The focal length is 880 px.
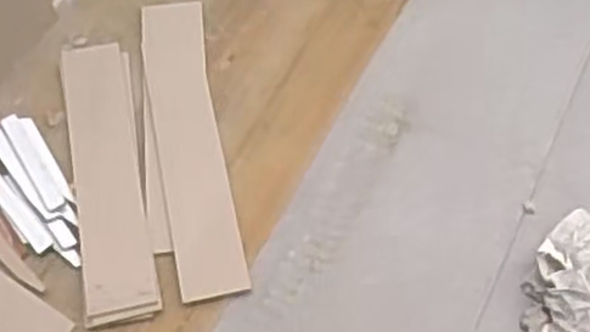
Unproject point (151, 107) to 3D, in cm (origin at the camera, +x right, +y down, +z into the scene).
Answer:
(-25.4, -10.3, 156.0)

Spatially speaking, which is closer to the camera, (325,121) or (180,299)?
(180,299)

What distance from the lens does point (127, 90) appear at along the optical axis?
5.194 ft

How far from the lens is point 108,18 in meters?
1.695

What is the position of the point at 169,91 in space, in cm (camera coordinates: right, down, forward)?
(-22.5, -13.3, 158.1)

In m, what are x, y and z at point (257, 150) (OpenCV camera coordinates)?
(-0.064, -0.027, 1.502)

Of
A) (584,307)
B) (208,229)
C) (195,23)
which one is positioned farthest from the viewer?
(195,23)

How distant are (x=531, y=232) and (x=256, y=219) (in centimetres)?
43.9

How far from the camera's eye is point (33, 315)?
134.2 cm

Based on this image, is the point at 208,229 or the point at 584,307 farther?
the point at 208,229

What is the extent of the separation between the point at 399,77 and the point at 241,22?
0.328 meters

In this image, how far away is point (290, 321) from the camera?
133.7 centimetres

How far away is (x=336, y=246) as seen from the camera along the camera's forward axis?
139.4 centimetres

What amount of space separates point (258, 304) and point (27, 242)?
38.7 centimetres

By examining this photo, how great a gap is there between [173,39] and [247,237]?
1.506ft

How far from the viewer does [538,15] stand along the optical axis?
65.01 inches

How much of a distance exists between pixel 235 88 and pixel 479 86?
0.438m

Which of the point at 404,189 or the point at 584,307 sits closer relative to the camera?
the point at 584,307

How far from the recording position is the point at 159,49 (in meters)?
1.643

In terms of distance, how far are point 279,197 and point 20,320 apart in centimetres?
44.4

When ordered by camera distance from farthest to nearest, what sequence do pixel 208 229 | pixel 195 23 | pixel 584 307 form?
pixel 195 23 → pixel 208 229 → pixel 584 307

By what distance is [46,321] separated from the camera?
1336mm

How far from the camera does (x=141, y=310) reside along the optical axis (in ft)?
4.399
